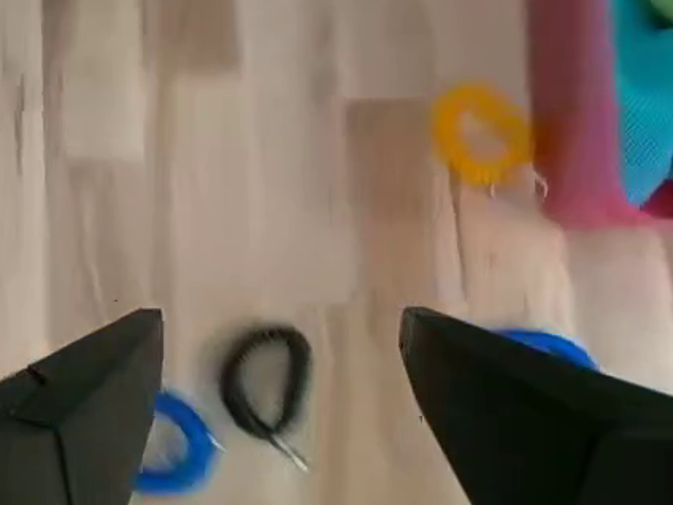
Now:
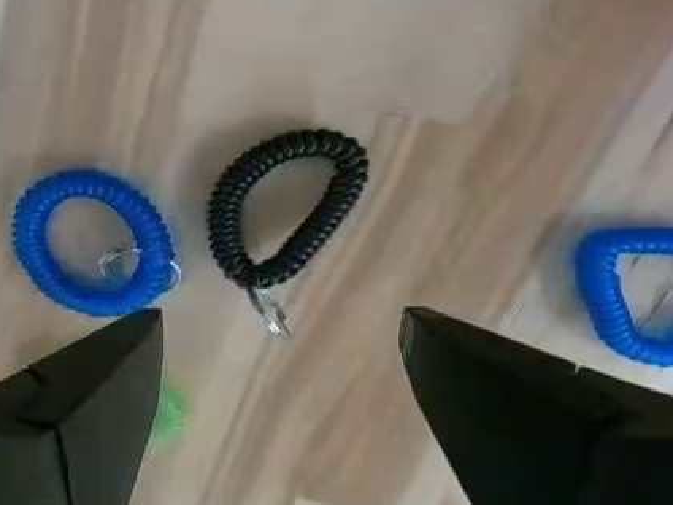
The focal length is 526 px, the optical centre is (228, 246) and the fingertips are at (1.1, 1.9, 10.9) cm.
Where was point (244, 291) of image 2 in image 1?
[268, 443]
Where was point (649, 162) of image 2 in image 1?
[466, 296]
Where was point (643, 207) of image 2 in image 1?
[478, 320]
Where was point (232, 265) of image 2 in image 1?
[252, 429]
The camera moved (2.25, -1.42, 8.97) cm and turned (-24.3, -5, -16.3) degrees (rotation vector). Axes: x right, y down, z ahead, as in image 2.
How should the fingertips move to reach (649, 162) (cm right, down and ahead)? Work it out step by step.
Match in image 1: (466, 296)
Lens distortion: small
With the camera's turn undone = (466, 296) rotated by (24.3, 5, 16.3) degrees = (537, 145)
Parallax in x = 537 - 649 = -112 px
Pixels from centre = 537 - 228 = 309 px
Depth = (focal length * move right - pixels from centre * move ahead) / parallax = (526 * 2.25 - 309 * 8.97) / (-112) = (1183.5 - 2771.73) / (-112) = -1588.23 / (-112) = 14.2 cm
Right of the camera = (x - centre x) * depth / focal length = (649 - 228) * 14.2 / 526 = 11.4 cm
Down from the camera = (y - centre y) * depth / focal length = (162 - 246) * 14.2 / 526 = -2.3 cm
Offset = (right, down, depth) - fingertips = (11.4, -2.3, 14.2) - (1.1, 1.9, 10.9) = (10.3, -4.2, 3.3) cm
Is that point where the fingertips would close? no
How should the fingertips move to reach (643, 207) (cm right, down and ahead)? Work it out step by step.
Match in image 1: (478, 320)
Lens distortion: small
With the camera's turn undone = (478, 320) rotated by (24.3, 5, 16.3) degrees = (537, 173)
Parallax in x = 537 - 643 = -106 px
Pixels from centre = 537 - 228 = 309 px
Depth = (focal length * move right - pixels from centre * move ahead) / parallax = (526 * 2.25 - 309 * 8.97) / (-106) = (1183.5 - 2771.73) / (-106) = -1588.23 / (-106) = 15.0 cm
Right of the camera ~ 12.0 cm
Down from the camera ~ -1.1 cm
Offset = (right, down, depth) - fingertips = (12.0, -1.1, 15.0) - (1.1, 1.9, 10.9) = (10.9, -3.0, 4.1) cm
Is that point where the fingertips would close? no
